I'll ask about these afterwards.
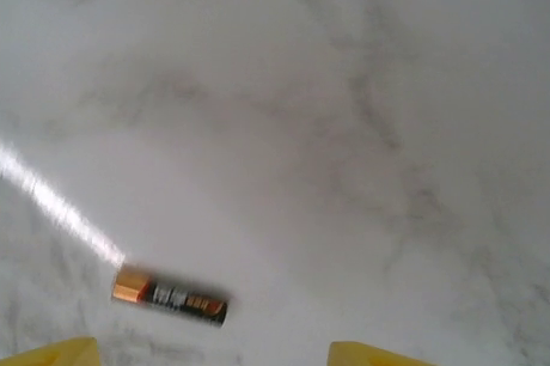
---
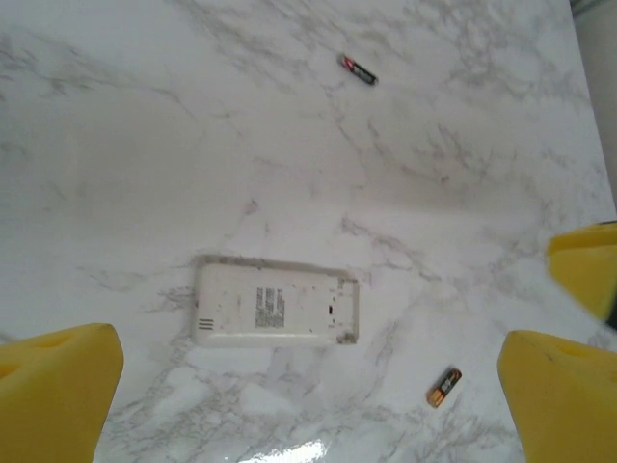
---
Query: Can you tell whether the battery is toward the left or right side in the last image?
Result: Right
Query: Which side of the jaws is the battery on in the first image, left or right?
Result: Left
